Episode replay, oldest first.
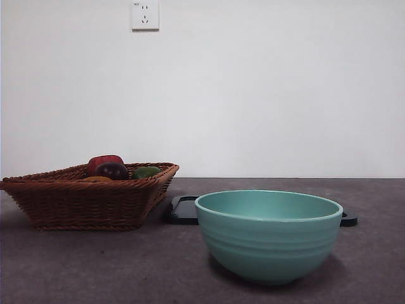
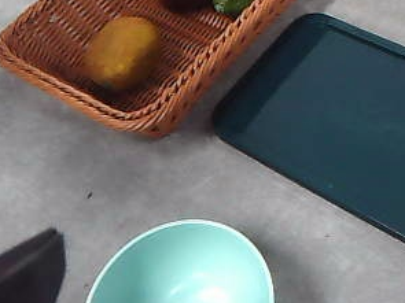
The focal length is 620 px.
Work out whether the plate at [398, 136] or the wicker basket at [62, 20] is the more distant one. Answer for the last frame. wicker basket
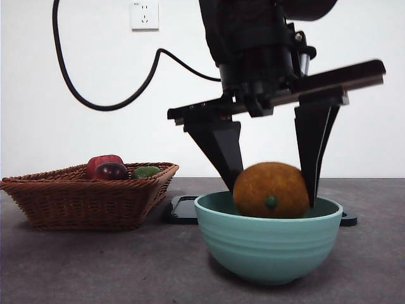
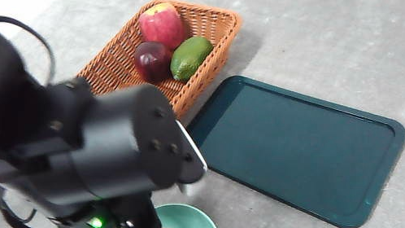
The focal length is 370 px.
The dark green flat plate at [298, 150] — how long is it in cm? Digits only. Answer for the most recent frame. 26.9
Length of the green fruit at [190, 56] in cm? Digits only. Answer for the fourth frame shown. 7.7
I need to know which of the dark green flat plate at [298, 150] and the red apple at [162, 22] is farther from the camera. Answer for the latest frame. red apple
